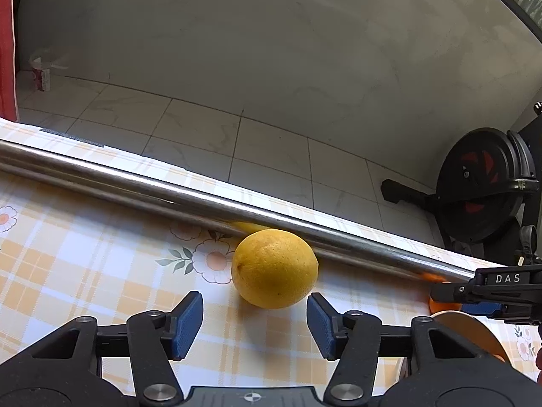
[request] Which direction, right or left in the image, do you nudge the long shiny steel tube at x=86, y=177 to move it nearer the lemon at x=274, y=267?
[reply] Right.
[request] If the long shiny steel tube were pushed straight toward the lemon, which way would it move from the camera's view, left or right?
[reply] Right.
